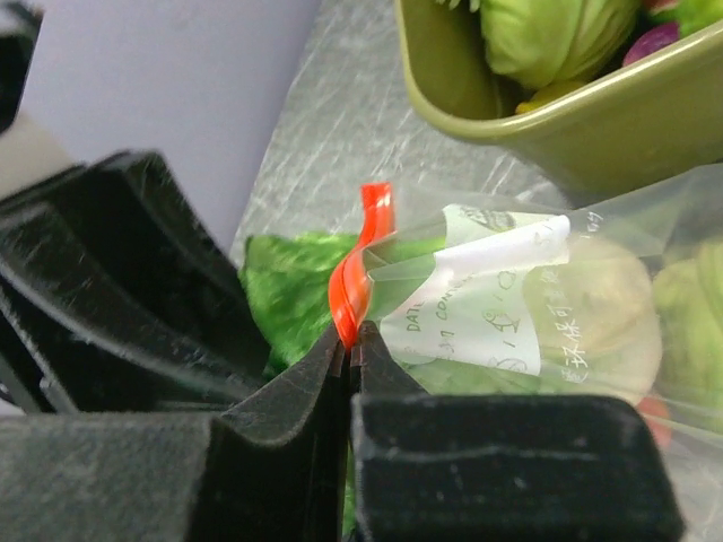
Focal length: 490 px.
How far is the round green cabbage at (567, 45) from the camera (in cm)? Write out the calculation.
Physical span ≈ 8.4 cm
Endpoints: (486, 45), (620, 45)
Span in pixels = 620 - 486 = 134 px
Distance from the camera = focal length * physical span / span in pixels = 490 * 8.4 / 134 = 30.7 cm
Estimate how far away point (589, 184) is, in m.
0.319
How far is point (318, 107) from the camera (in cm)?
61.3
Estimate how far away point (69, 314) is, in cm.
13.6
